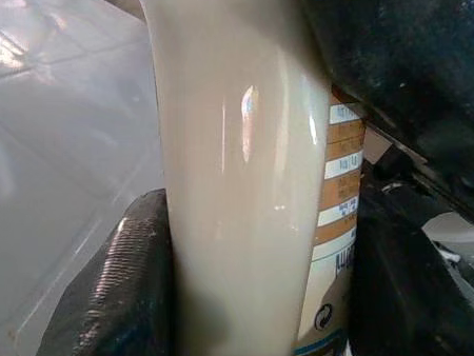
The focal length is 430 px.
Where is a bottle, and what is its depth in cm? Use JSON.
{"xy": [248, 112], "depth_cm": 6.0}
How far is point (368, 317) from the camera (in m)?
0.07
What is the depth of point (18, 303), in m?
0.16
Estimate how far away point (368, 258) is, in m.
0.07
